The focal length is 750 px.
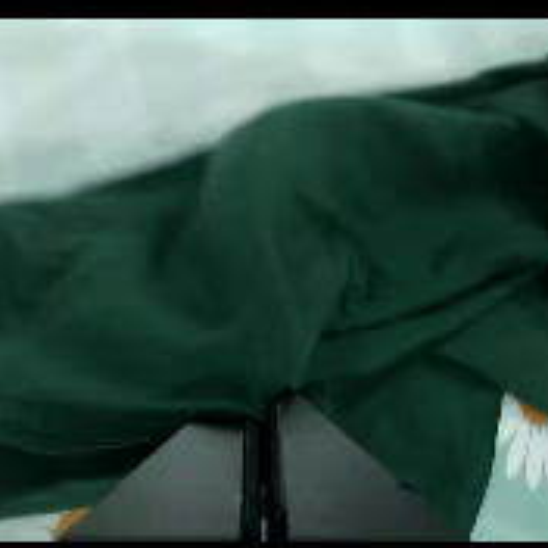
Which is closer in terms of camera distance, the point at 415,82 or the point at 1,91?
the point at 1,91

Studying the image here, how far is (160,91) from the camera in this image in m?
0.43

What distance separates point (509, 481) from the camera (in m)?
0.49

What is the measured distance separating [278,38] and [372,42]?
7.3 cm

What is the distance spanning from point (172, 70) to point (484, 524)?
1.111 ft

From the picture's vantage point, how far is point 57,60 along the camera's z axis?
0.41m

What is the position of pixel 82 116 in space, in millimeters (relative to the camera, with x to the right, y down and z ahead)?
(-103, -85, 405)

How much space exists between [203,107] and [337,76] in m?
0.10

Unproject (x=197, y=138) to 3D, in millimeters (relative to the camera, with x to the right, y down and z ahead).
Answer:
(-44, -78, 434)

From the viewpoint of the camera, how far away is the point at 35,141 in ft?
1.28

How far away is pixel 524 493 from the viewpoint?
1.609 ft

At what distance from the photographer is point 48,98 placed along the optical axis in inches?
15.71

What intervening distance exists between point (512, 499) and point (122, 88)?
0.35 metres

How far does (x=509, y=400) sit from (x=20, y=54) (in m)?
0.37

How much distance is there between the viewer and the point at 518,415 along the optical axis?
1.648 feet

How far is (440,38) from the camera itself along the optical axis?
1.786 feet

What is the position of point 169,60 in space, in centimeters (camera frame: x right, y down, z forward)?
(-6.1, -12.4, 43.8)

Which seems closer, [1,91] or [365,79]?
[1,91]

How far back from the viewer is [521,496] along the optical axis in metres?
0.49

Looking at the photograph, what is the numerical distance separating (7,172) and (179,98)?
110 millimetres
